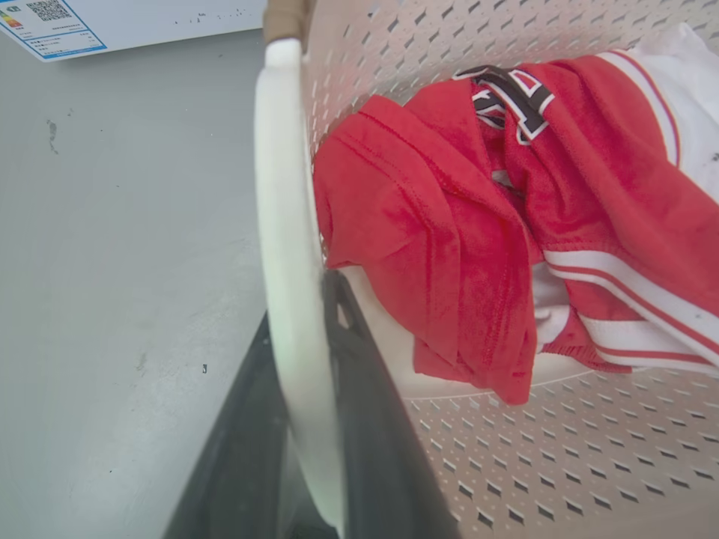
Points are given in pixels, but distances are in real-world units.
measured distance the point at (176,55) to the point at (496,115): 0.365 m.
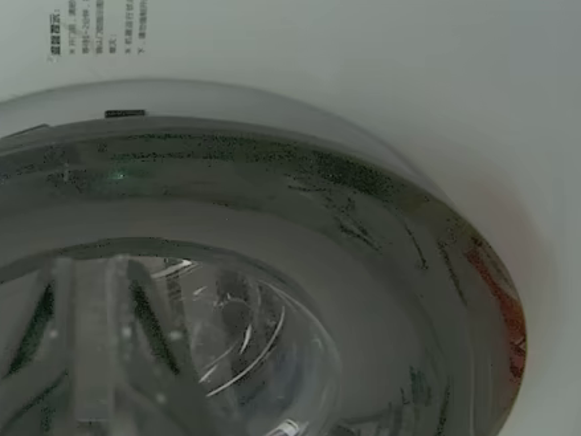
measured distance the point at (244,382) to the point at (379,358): 0.123 m.
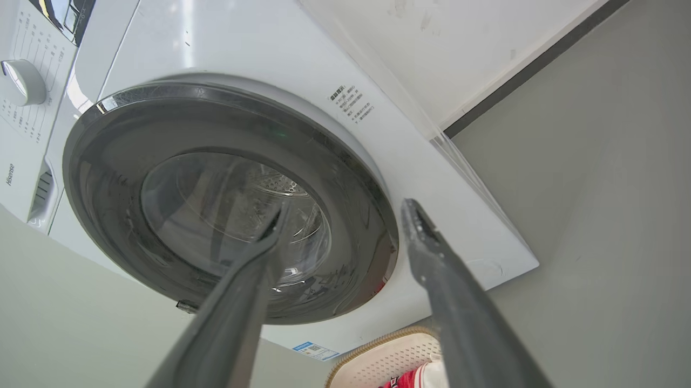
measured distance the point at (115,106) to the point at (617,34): 1.099 m.
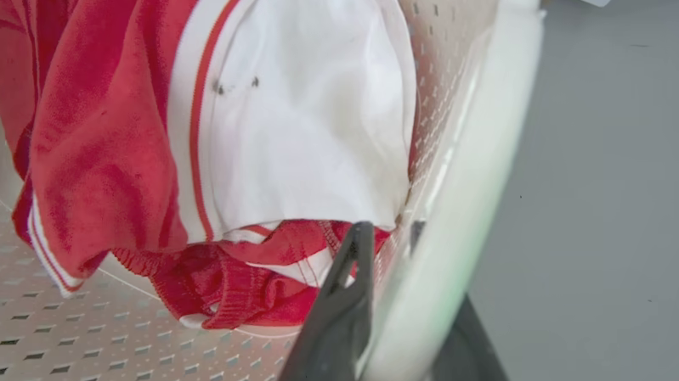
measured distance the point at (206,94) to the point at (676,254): 0.408 m.
